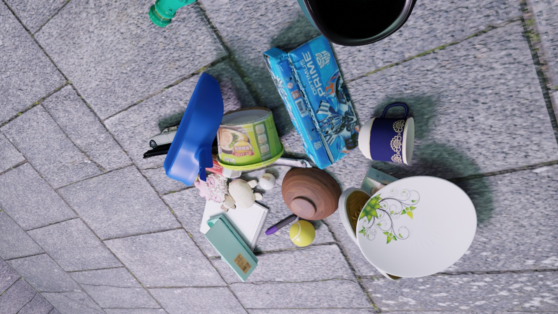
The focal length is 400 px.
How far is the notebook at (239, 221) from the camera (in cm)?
114.2
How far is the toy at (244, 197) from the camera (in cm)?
102.2
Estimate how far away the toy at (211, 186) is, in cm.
105.0
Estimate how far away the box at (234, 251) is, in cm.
113.9
